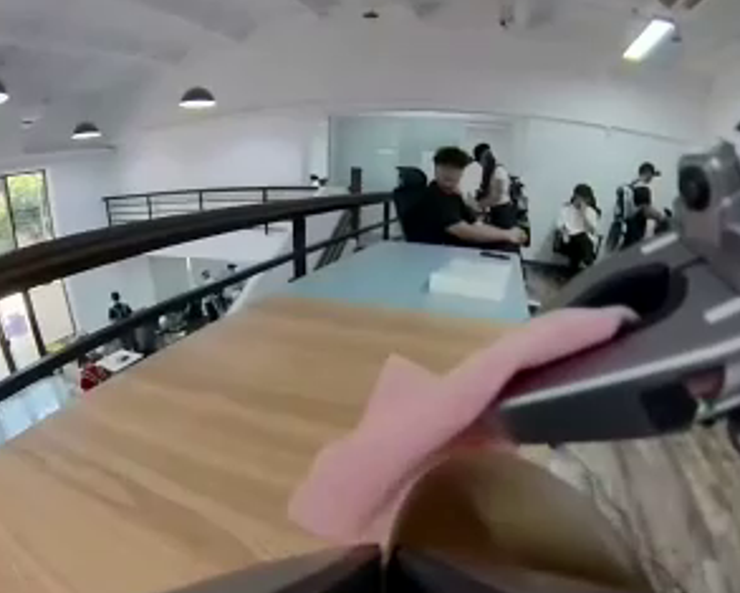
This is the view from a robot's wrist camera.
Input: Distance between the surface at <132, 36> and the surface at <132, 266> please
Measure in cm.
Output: about 409.8 cm
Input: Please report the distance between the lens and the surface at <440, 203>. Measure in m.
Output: about 2.496 m
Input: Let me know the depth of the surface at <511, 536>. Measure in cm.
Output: about 12.8 cm
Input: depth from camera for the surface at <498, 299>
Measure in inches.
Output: about 48.2 in
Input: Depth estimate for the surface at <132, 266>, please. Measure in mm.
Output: about 6914 mm
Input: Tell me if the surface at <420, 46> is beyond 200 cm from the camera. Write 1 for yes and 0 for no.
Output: 1
